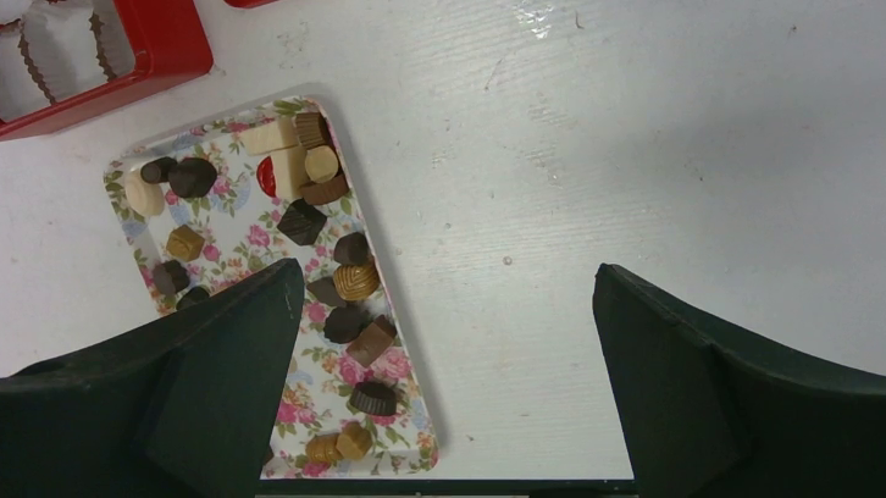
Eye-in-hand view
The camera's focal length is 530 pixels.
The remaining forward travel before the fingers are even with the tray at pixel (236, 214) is 17.2 cm.
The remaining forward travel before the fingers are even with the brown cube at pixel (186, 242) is 15.9 cm.
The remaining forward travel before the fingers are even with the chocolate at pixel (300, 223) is 14.7 cm.
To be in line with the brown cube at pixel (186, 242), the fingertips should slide 20.7 cm left.
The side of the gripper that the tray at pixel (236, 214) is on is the left.
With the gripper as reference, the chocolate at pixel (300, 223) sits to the left.
